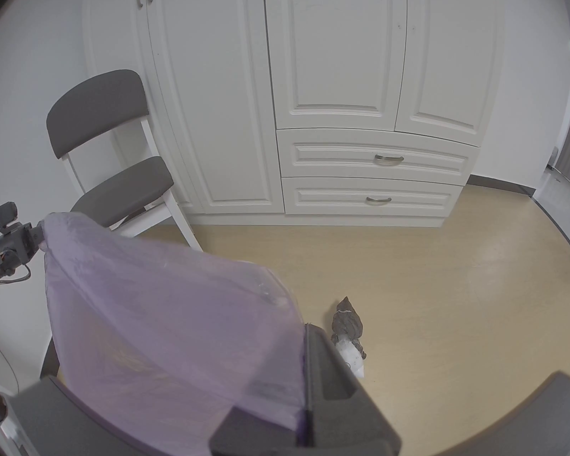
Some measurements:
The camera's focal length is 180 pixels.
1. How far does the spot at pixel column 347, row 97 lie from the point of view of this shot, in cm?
47.4 cm
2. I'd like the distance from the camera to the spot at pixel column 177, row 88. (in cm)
49.4 cm
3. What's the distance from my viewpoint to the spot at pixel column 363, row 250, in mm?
725 mm
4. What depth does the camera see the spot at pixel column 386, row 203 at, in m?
0.707 m
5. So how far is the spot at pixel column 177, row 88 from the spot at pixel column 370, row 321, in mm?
1009 mm
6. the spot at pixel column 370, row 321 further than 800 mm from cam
no
